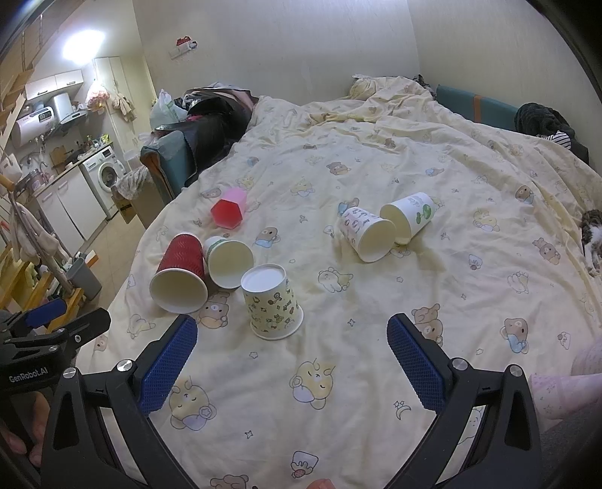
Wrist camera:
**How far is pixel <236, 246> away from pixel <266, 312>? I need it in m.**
Around 0.116 m

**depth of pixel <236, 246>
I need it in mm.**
Around 322 mm

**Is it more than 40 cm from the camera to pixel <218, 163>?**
Yep

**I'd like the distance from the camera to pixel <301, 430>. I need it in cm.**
Around 17.1 cm

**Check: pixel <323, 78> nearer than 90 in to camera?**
Yep

